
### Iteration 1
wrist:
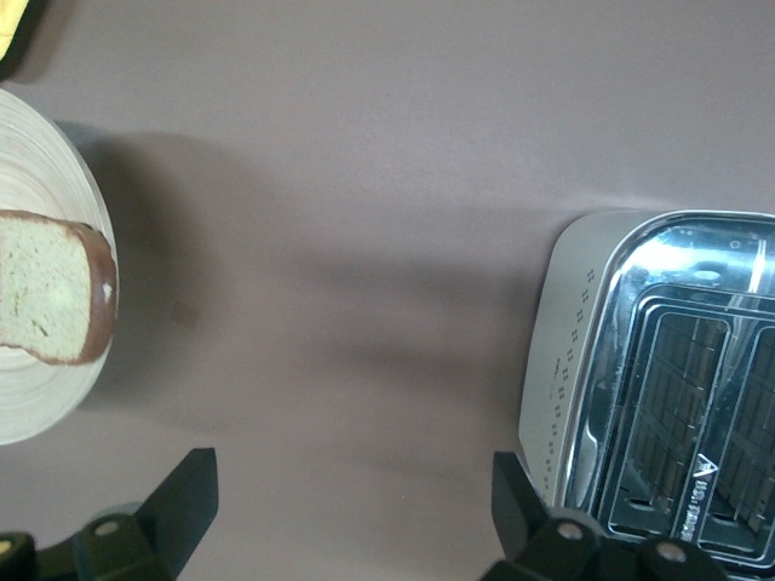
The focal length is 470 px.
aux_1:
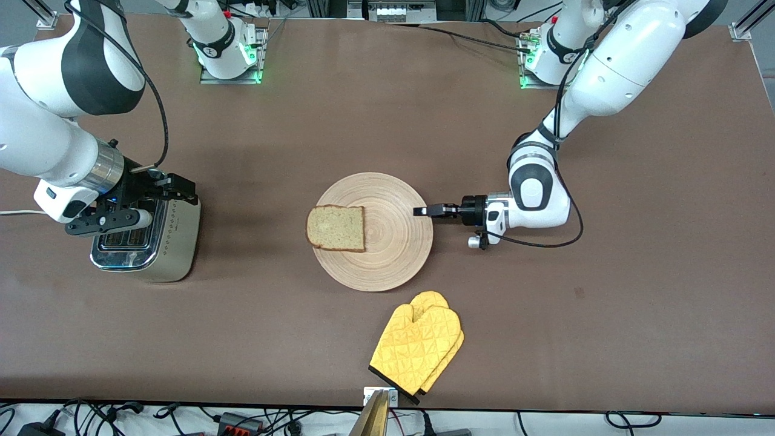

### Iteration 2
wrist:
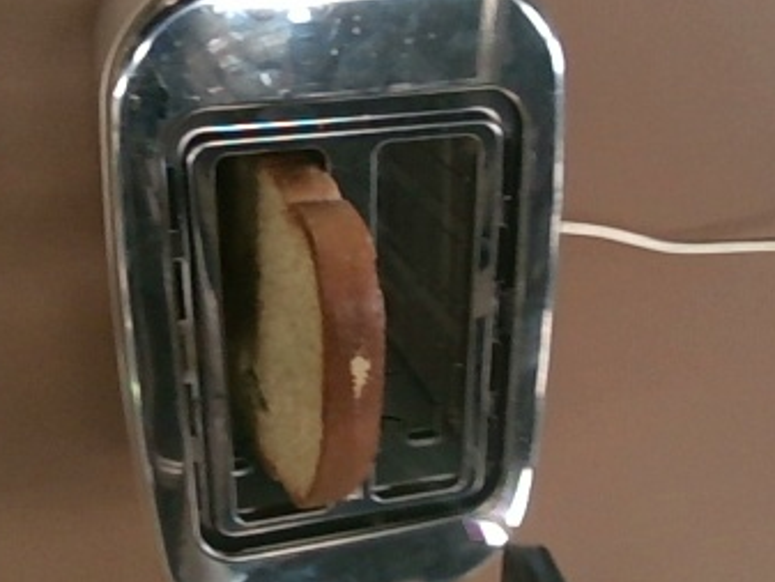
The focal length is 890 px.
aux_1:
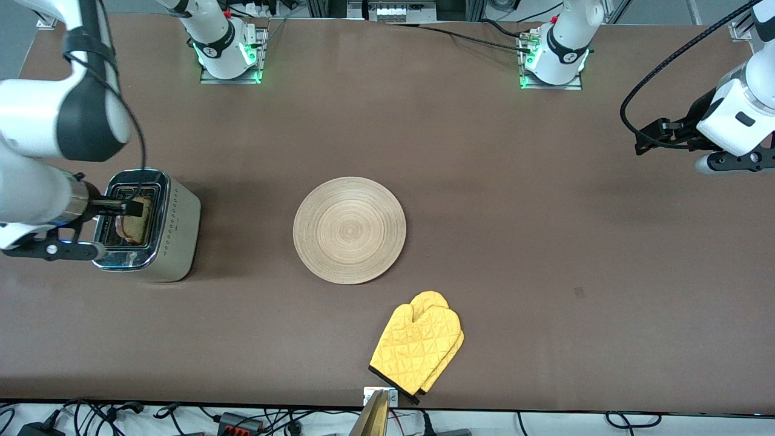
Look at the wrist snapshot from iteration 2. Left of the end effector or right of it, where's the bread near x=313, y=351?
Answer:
right
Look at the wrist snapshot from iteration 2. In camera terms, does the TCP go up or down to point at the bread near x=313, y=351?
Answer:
up

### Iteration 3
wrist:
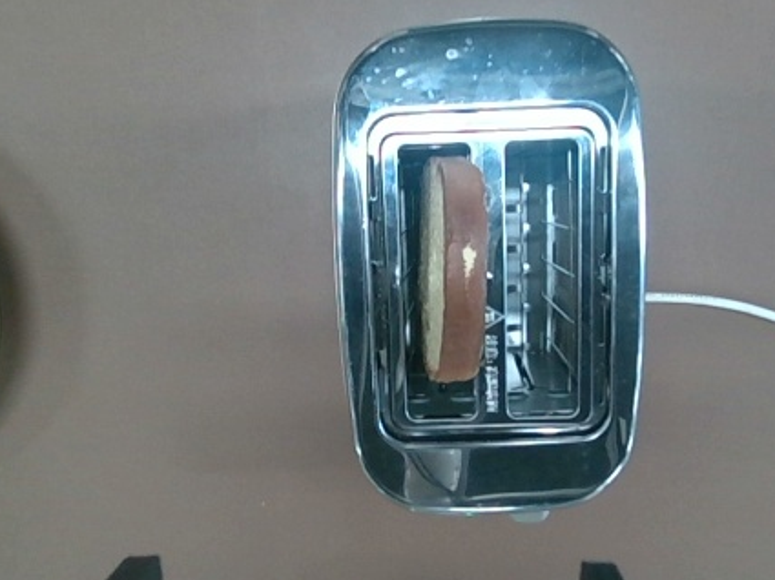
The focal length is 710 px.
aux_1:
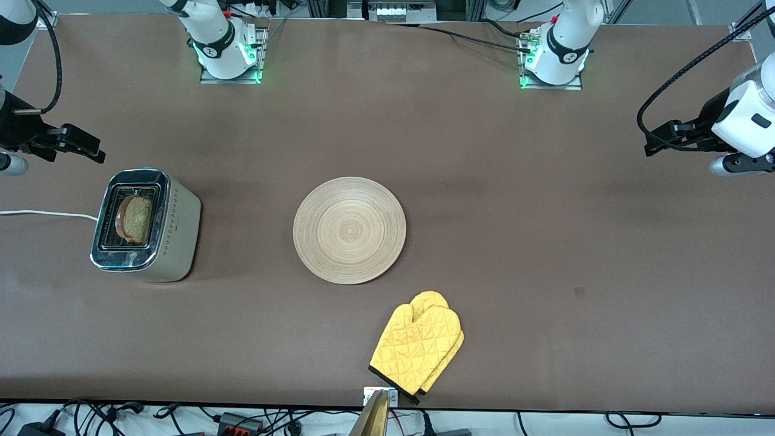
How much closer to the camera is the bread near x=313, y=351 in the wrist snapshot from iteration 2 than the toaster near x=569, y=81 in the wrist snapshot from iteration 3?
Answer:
8.0 centimetres
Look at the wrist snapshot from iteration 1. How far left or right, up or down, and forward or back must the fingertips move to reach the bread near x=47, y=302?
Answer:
left by 25.8 centimetres, up by 2.8 centimetres and forward by 21.0 centimetres
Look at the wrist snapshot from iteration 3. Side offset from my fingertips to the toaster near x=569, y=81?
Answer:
right by 8.1 centimetres
